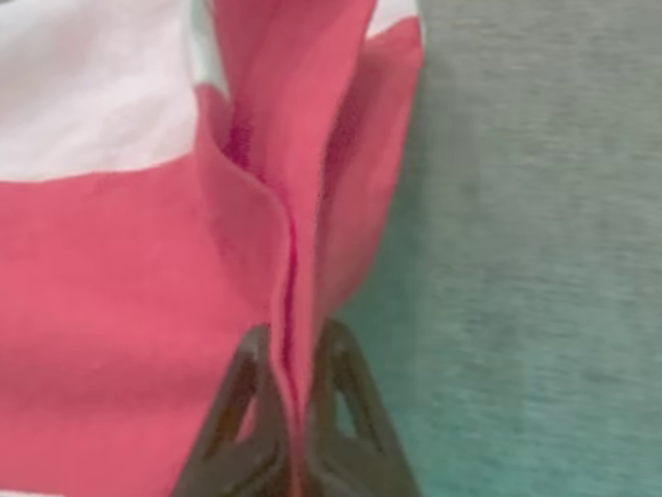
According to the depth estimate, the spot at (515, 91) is sixteen centimetres from the camera.
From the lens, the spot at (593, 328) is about thirteen centimetres away.
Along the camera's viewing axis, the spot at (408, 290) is fourteen centimetres out.
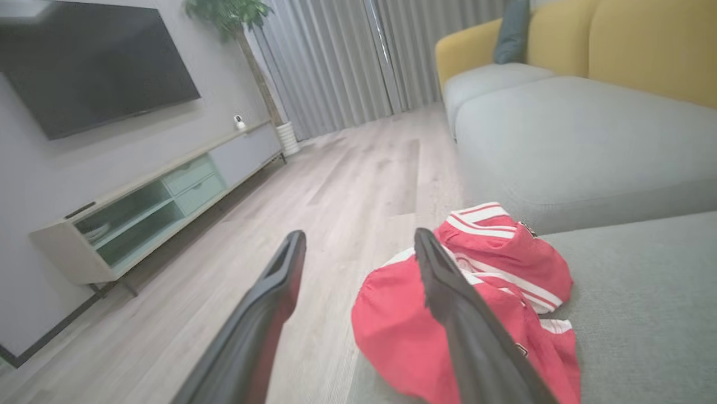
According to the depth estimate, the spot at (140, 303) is one hundred thirty-seven centimetres from the camera.
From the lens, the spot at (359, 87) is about three hundred fifty-five centimetres away.
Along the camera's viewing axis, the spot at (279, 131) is three hundred twelve centimetres out.
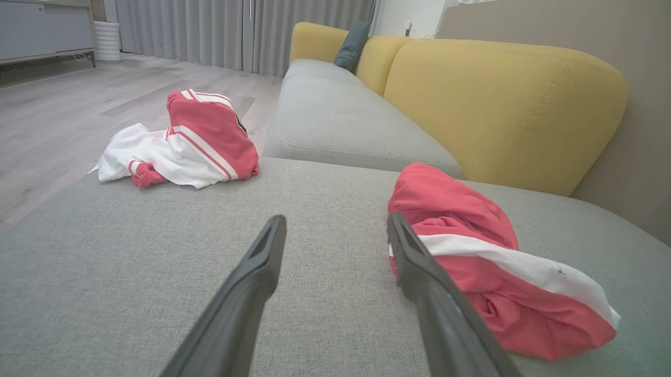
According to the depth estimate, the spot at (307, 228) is twenty-nine centimetres from the camera.
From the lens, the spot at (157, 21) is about two hundred ninety-six centimetres away.
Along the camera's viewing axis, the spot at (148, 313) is nineteen centimetres out.
